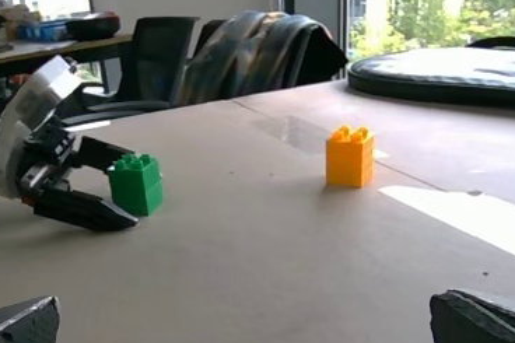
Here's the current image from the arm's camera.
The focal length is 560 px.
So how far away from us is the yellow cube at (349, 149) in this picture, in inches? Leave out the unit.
17
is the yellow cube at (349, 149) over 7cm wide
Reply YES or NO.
NO.
